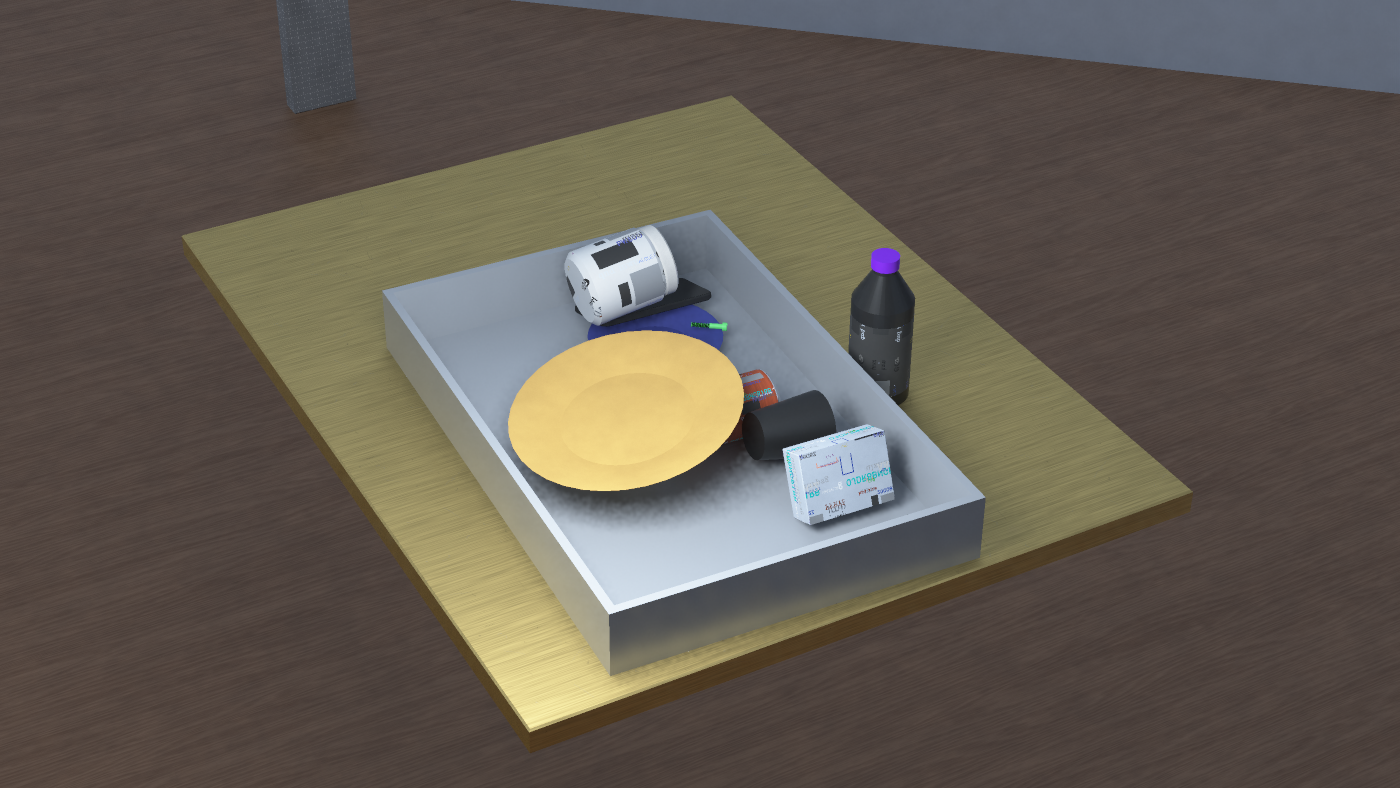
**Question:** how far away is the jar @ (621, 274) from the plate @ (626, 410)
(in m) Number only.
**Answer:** 0.19

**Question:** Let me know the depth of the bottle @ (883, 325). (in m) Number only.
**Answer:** 2.49

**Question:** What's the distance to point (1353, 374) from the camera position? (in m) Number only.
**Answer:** 4.08

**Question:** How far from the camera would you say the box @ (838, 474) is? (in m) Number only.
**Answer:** 2.36

